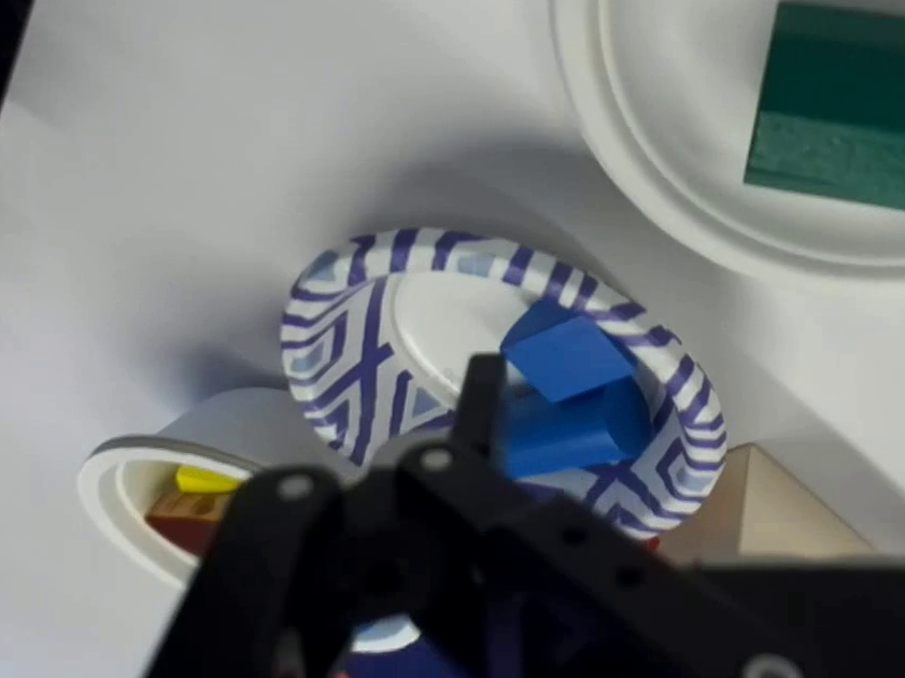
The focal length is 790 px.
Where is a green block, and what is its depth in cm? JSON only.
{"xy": [859, 108], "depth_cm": 16.2}
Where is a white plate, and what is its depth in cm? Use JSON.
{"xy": [666, 87], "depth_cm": 19.6}
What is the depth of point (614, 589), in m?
0.083
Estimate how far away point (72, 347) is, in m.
0.370
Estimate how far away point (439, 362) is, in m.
0.308
